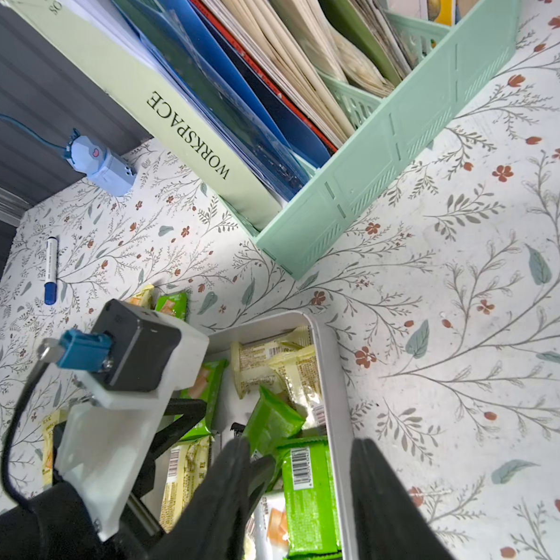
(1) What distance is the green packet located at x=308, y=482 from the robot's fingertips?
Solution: ~6.5in
